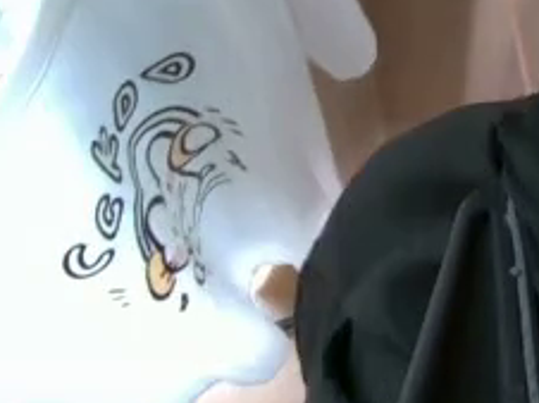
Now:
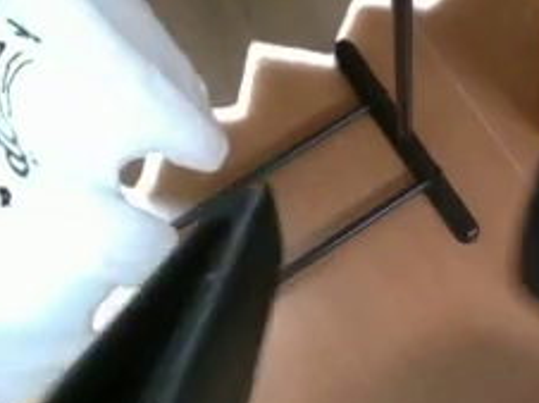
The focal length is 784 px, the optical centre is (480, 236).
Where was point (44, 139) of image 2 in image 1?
[214, 249]
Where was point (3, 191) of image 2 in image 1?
[184, 297]
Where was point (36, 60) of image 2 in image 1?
[233, 181]
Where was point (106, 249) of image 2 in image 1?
[234, 353]
